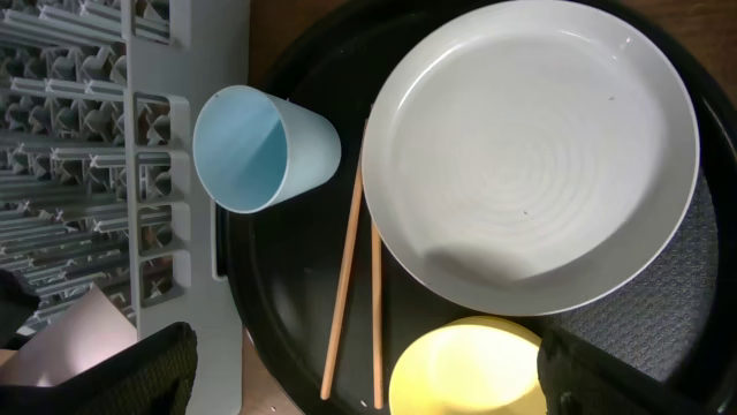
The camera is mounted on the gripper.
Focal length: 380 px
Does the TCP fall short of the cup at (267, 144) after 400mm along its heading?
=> no
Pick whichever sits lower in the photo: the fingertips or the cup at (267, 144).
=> the fingertips
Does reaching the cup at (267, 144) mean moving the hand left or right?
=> left
